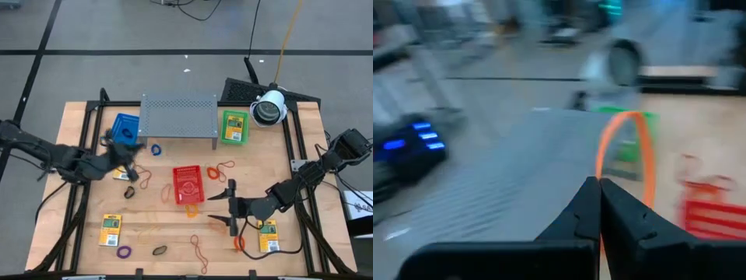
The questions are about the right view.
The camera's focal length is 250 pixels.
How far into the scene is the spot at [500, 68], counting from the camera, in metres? about 4.403 m
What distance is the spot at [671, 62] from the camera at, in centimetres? about 255.3 cm
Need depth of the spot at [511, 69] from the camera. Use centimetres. about 422.4 cm
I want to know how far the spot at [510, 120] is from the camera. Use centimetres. about 274.8 cm
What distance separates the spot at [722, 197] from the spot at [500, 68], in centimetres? about 442.2 cm
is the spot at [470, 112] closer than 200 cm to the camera no
